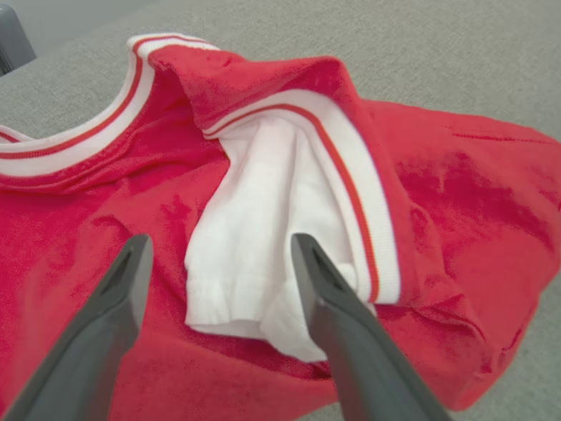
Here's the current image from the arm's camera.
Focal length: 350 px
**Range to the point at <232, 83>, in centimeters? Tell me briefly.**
From the lens, the point at <232, 83> is about 14.3 cm away.

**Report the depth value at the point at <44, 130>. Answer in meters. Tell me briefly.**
Looking through the camera, the point at <44, 130> is about 0.191 m away.

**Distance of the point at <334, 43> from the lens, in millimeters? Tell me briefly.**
The estimated depth of the point at <334, 43> from the camera is 298 mm.

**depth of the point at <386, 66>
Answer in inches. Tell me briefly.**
The range from the camera to the point at <386, 66> is 11.6 in.

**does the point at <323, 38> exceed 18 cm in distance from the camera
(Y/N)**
Y

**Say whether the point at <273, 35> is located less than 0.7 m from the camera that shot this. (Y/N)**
Y

